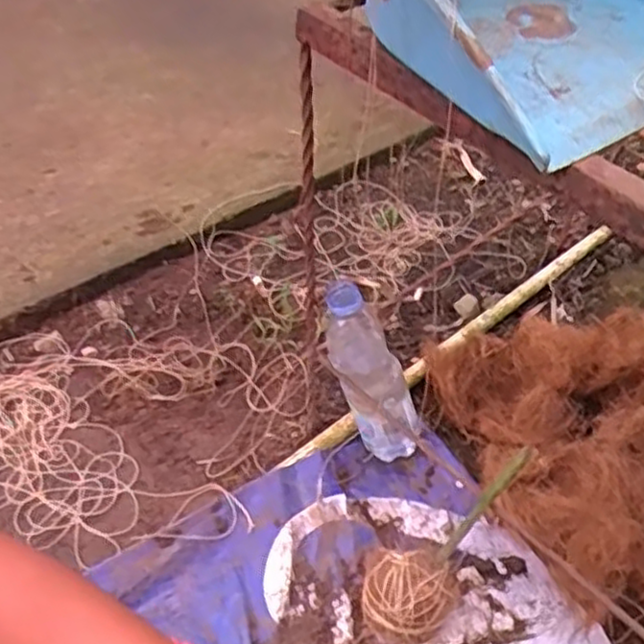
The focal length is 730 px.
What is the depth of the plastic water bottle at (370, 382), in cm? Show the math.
Edge pixels: (331, 282), (406, 458)
True size ≈ 19.7 cm
Size in the image = √((406 − 331)² + (458 − 282)²) = 191 px
Distance = focal length × true size / size in the image = 730 × 19.7 / 191 = 75.3 cm
